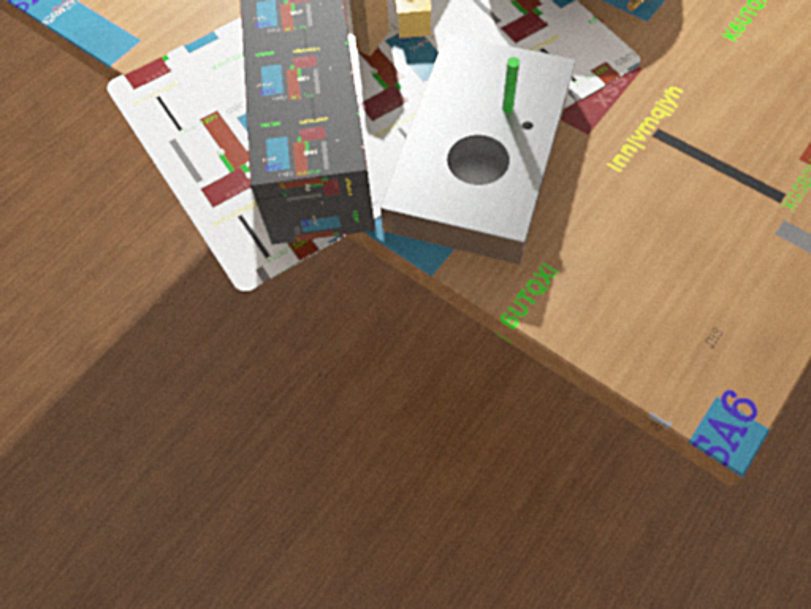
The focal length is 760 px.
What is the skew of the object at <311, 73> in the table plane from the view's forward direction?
roughly 4 degrees
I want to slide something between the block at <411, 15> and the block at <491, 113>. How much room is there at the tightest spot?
roughly 0.037 m
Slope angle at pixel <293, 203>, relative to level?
roughly 90 degrees
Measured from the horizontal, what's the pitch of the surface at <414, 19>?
roughly 89 degrees
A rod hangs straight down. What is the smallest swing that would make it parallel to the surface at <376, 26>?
roughly 0 degrees
